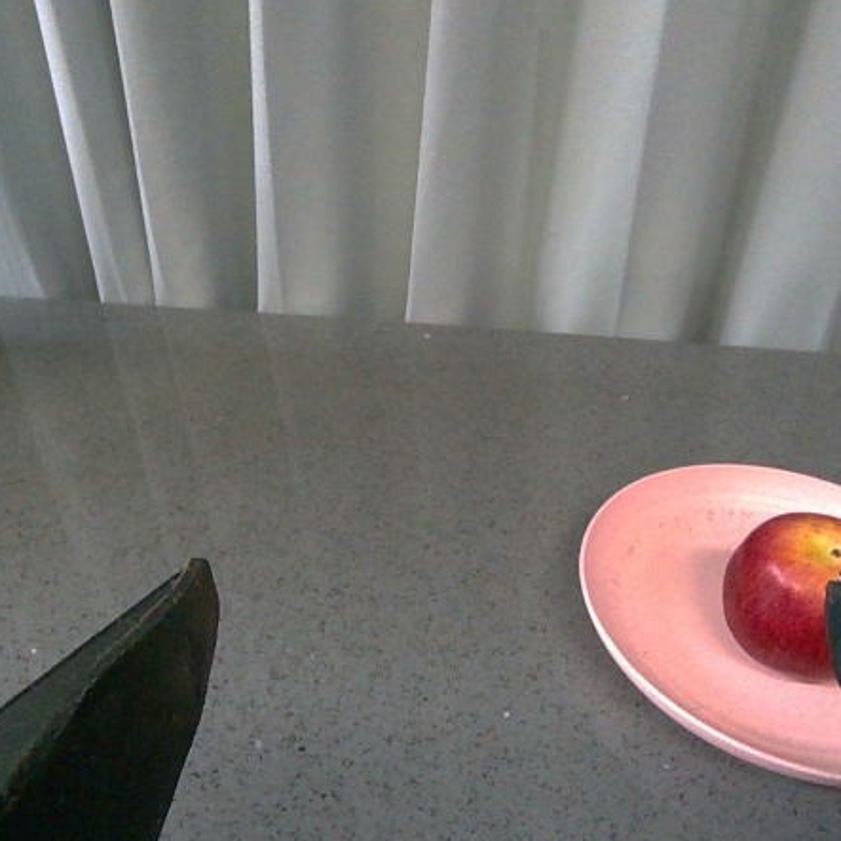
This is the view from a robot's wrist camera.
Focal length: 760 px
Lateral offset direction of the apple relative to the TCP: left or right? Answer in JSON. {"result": "right"}
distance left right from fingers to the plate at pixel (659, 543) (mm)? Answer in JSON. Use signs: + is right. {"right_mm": 124}
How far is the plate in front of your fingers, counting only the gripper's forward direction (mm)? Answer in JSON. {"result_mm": 291}
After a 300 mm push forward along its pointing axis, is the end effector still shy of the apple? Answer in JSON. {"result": false}
